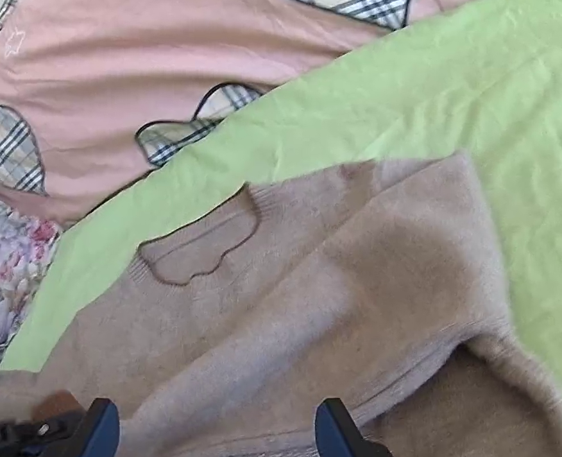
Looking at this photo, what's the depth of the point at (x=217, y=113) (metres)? 0.50 m
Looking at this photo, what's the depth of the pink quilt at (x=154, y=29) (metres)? 0.43 m
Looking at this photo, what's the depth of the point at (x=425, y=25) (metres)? 0.38 m
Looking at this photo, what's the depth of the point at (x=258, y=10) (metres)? 0.41 m
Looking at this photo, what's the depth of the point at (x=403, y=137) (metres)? 0.33 m
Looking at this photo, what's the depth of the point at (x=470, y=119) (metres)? 0.29 m
